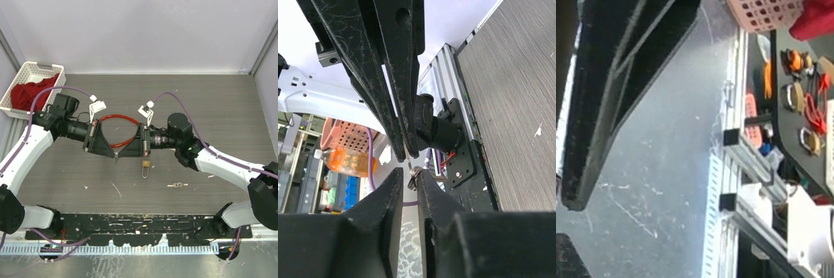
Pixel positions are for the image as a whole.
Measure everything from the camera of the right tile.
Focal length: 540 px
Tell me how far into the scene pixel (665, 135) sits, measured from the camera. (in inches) 29.2 in
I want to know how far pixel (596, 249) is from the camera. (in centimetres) 55.9 cm
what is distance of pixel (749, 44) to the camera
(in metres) 1.214 m
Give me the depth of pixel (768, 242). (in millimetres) 1002 mm
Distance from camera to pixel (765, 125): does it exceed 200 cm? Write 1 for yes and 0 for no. 0
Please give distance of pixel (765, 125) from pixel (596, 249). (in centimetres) 77.5 cm
